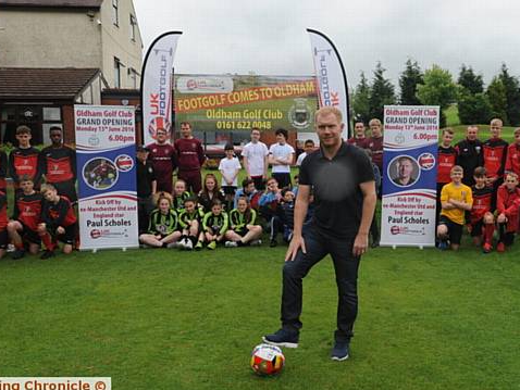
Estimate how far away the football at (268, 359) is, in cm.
346.9
